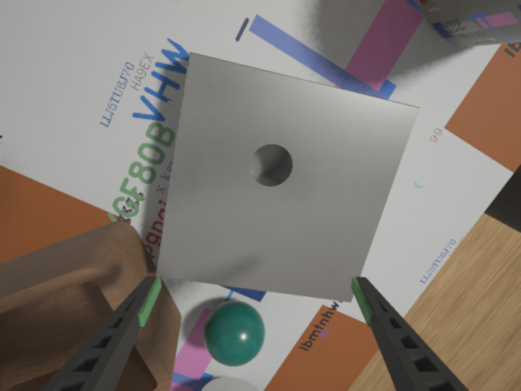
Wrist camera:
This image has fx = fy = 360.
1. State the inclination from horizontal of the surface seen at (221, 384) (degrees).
Approx. 90°
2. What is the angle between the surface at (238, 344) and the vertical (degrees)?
Approx. 70°
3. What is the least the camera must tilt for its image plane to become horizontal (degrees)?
Approx. 20°
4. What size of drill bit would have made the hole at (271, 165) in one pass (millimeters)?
Approx. 25 millimeters
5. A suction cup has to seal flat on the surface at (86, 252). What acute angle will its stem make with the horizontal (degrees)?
Approx. 0°
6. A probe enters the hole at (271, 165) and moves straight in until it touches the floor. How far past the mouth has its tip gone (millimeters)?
Approx. 26 millimeters
